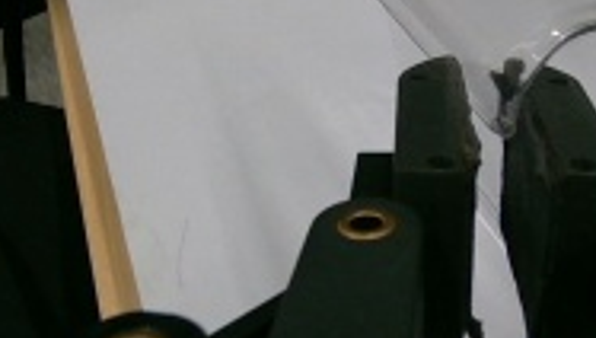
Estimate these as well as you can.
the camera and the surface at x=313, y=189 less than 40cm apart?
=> Yes
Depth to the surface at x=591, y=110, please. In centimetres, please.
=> Roughly 8.6cm.
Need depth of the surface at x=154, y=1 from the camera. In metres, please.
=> That's 0.301m.
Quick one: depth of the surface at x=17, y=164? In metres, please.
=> I'd say 0.328m.
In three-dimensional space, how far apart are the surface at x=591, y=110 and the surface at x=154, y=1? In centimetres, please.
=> Best guess: 24.4cm.
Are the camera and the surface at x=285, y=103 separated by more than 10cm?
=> Yes
